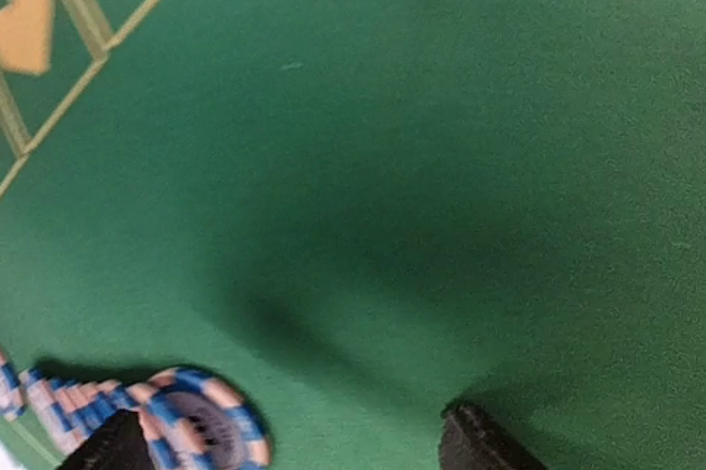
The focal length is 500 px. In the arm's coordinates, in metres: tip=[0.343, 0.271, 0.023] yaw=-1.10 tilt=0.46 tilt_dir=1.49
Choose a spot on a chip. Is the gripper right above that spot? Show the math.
Chip: pixel (222, 416)
Where the gripper would land: (317, 399)
Error right in the image ≈ -0.025 m
Error up in the image ≈ -0.012 m
Image right, in the arm's axes = (cos(yaw), sin(yaw)) = (cos(-1.10), sin(-1.10)) = (0.454, -0.891)
Image up, in the arm's axes = (-sin(yaw), cos(yaw)) = (0.891, 0.454)
Move = error right × image right + error up × image up = -0.025 × (0.454, -0.891) + (-0.012) × (0.891, 0.454) = (-0.022, 0.017) m
Target = tip + move = (0.343, 0.271) + (-0.022, 0.017) = (0.321, 0.288) m
Length of the move = √((-0.022)² + 0.017²) = 0.028 m
Lined up (within 0.02 m)? 0.028 ≥ 0.02, so no
